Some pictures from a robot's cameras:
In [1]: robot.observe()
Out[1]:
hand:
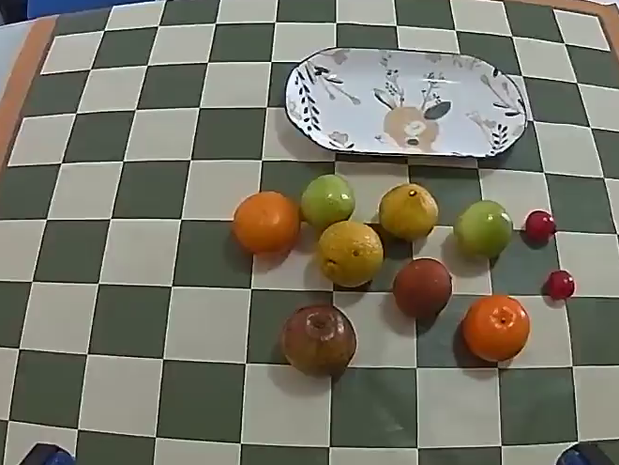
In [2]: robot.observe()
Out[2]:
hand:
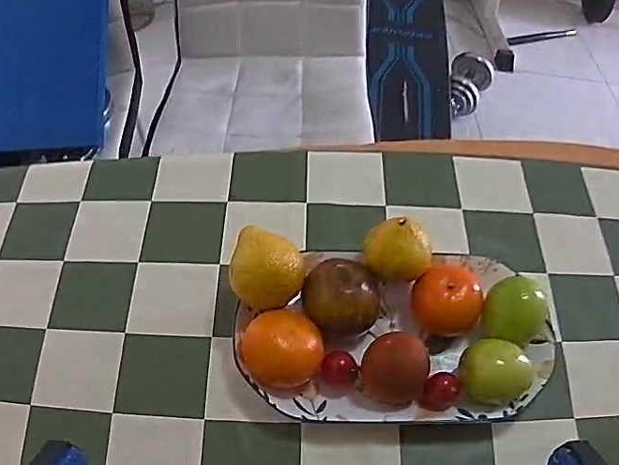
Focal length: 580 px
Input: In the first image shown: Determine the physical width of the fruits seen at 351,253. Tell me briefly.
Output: Maybe 62 mm.
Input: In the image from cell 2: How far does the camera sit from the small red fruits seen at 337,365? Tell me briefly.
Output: 453 mm from the camera.
